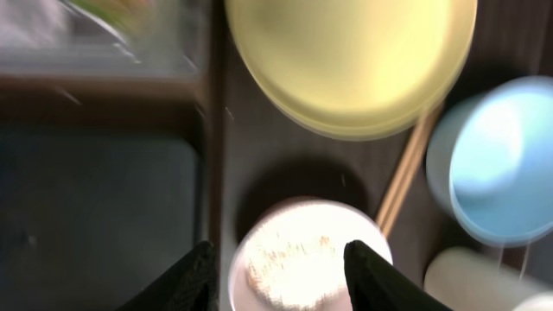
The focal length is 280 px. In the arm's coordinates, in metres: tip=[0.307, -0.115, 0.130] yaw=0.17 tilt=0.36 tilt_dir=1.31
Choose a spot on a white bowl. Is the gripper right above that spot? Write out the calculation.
White bowl: pixel (307, 260)
Going straight down, the gripper lands at: (252, 176)
Gap right in the image ≈ 0.047 m
Gap up in the image ≈ -0.075 m
Image right, in the arm's axes = (cos(yaw), sin(yaw)) = (cos(0.17), sin(0.17)) = (0.986, 0.169)
Image up, in the arm's axes = (-sin(yaw), cos(yaw)) = (-0.169, 0.986)
Move = gap right × image right + gap up × image up = 0.047 × (0.986, 0.169) + (-0.075) × (-0.169, 0.986) = (0.059, -0.066) m
Target = tip + move = (0.307, -0.115) + (0.059, -0.066) = (0.366, -0.181) m
Length of the move = √(0.059² + (-0.066)²) = 0.089 m
Lined up (within 0.02 m)? 0.089 ≥ 0.02, so no
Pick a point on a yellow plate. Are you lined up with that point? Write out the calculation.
Yellow plate: pixel (350, 60)
Going straight down, the gripper lands at: (252, 176)
Gap right in the image ≈ 0.078 m
Gap up in the image ≈ 0.092 m
Image right, in the arm's axes = (cos(yaw), sin(yaw)) = (cos(0.17), sin(0.17)) = (0.986, 0.169)
Image up, in the arm's axes = (-sin(yaw), cos(yaw)) = (-0.169, 0.986)
Move = gap right × image right + gap up × image up = 0.078 × (0.986, 0.169) + 0.092 × (-0.169, 0.986) = (0.061, 0.104) m
Target = tip + move = (0.307, -0.115) + (0.061, 0.104) = (0.368, -0.011) m
Length of the move = √(0.061² + 0.104²) = 0.121 m
Lined up (within 0.02 m)? 0.121 ≥ 0.02, so no
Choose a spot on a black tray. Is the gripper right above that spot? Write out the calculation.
Black tray: pixel (96, 217)
Going straight down, the gripper lands at: (252, 176)
Gap right in the image ≈ -0.121 m
Gap up in the image ≈ -0.030 m
Image right, in the arm's axes = (cos(yaw), sin(yaw)) = (cos(0.17), sin(0.17)) = (0.986, 0.169)
Image up, in the arm's axes = (-sin(yaw), cos(yaw)) = (-0.169, 0.986)
Move = gap right × image right + gap up × image up = -0.121 × (0.986, 0.169) + (-0.030) × (-0.169, 0.986) = (-0.114, -0.050) m
Target = tip + move = (0.307, -0.115) + (-0.114, -0.050) = (0.193, -0.165) m
Length of the move = √((-0.114)² + (-0.050)²) = 0.124 m
Lined up (within 0.02 m)? 0.124 ≥ 0.02, so no
